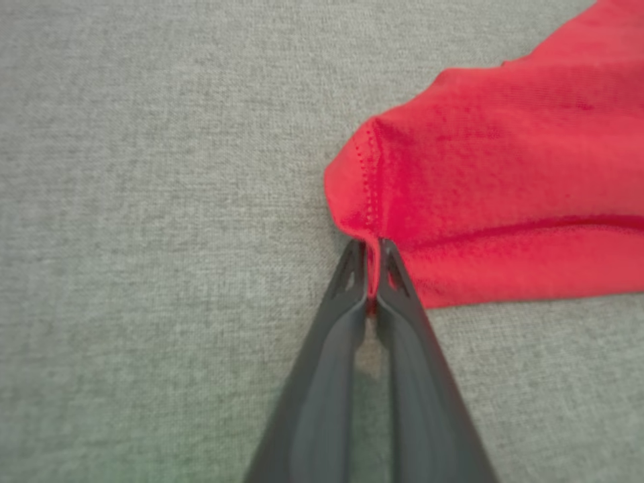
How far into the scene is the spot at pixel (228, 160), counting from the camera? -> 103 millimetres
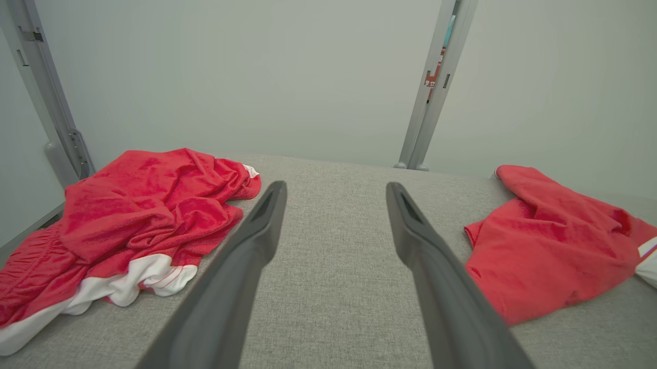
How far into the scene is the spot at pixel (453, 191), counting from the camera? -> 377 millimetres
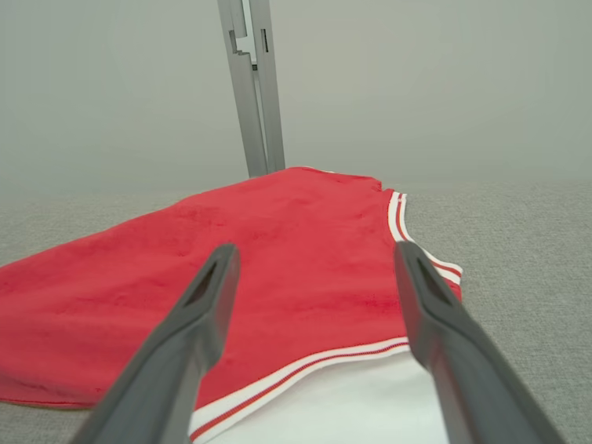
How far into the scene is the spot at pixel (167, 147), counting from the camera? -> 743 millimetres
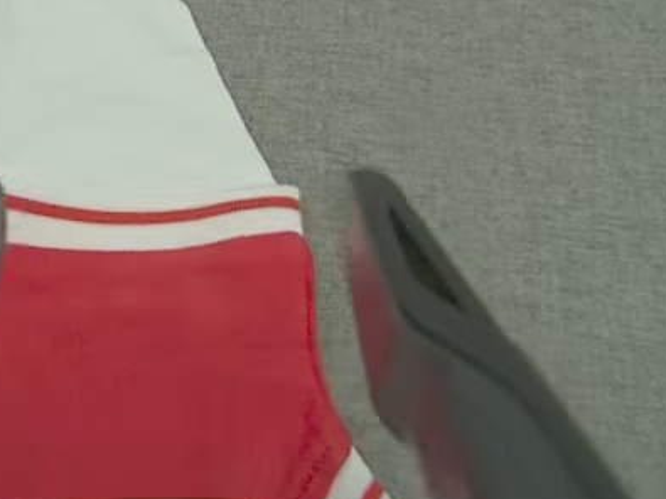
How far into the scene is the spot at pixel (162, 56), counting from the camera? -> 233 millimetres
